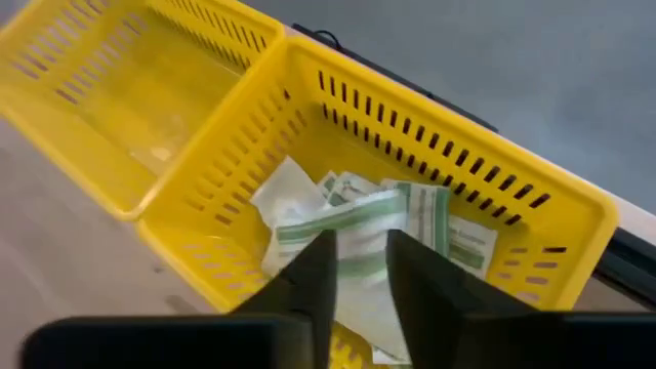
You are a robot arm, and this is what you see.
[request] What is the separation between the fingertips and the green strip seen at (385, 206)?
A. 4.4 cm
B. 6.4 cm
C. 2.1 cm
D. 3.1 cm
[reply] B
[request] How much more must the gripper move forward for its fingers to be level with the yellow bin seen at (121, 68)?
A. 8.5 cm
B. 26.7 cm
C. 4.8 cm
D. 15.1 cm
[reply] D
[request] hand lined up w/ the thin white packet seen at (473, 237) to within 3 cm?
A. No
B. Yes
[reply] A
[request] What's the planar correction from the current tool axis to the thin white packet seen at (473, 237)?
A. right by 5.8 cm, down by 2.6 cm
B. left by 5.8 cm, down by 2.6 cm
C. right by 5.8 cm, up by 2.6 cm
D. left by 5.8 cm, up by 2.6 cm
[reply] A
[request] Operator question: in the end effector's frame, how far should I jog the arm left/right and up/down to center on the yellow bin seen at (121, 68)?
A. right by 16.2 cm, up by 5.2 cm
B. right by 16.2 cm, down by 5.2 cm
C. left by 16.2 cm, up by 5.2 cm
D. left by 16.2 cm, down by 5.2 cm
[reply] C
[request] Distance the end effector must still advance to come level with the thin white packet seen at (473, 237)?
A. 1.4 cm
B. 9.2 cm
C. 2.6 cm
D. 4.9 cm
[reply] D
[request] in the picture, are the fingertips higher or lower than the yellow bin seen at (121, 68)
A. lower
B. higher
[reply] A
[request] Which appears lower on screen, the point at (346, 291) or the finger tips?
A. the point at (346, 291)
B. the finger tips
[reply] A
